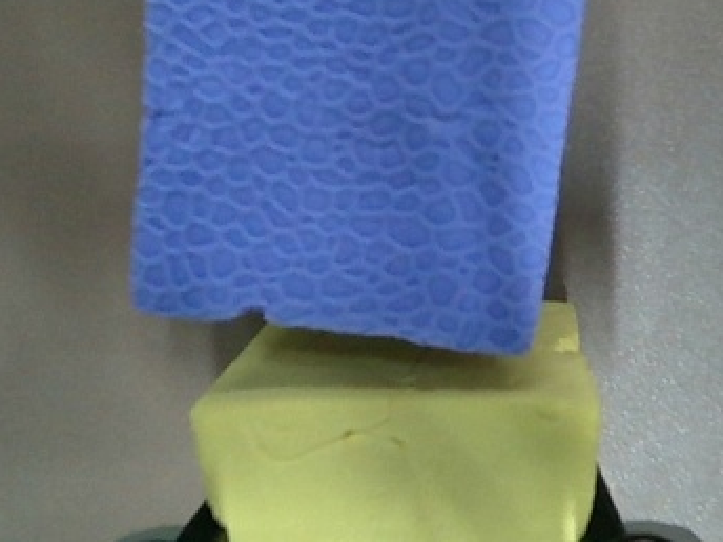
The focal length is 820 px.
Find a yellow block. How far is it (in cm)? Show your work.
Position in the image: (398, 488)
Endpoints: (218, 515), (593, 487)
Size in the image = sqrt((593 - 218)**2 + (515 - 487)**2) = 376 px
True size ~ 5.7 cm
Distance = focal length * true size / size in the image = 820 * 5.7 / 376 = 12.4 cm
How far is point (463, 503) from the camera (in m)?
0.122
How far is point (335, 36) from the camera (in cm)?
11.5
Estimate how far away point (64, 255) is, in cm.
17.7
